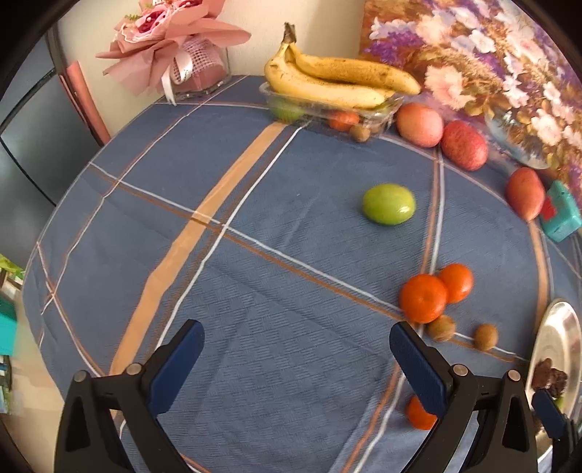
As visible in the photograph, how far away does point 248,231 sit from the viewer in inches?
8.20

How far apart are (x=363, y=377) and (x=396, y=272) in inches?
3.76

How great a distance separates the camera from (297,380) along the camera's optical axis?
0.500 feet

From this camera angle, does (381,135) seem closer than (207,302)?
No

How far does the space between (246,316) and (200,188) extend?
0.158 metres

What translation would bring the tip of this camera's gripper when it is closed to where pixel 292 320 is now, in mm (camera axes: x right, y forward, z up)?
(-1, 42, -17)

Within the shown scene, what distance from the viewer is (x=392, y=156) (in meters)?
0.248

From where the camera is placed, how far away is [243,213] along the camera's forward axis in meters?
0.217

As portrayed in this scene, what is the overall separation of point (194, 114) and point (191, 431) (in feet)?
1.516

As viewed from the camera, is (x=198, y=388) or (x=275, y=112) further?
(x=275, y=112)

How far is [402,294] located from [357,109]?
219mm

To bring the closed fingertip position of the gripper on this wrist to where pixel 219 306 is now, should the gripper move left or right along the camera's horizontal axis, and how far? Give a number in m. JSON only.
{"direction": "left", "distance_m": 0.063}

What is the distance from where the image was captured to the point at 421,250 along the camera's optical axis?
0.195 meters

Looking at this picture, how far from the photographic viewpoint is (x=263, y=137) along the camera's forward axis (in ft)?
0.890

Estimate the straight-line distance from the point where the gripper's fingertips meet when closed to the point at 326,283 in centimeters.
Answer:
6.2

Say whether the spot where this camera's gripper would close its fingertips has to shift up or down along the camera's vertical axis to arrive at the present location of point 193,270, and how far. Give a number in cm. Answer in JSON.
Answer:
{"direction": "up", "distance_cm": 2.0}

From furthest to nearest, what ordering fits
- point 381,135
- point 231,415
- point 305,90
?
point 381,135
point 305,90
point 231,415

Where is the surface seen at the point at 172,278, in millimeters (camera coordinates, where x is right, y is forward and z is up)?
(-117, 190, -22)

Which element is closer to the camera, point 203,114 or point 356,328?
point 356,328

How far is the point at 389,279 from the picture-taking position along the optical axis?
0.185 meters

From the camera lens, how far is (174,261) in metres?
0.197

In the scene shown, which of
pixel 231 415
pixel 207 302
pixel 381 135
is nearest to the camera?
pixel 231 415

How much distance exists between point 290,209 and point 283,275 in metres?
0.069

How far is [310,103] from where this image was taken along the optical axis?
23.6 cm

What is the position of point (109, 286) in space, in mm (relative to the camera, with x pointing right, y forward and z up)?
(-208, 186, -35)

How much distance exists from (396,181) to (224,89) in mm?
408

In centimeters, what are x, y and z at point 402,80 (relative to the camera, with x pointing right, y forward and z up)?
(13.6, 19.3, 22.2)
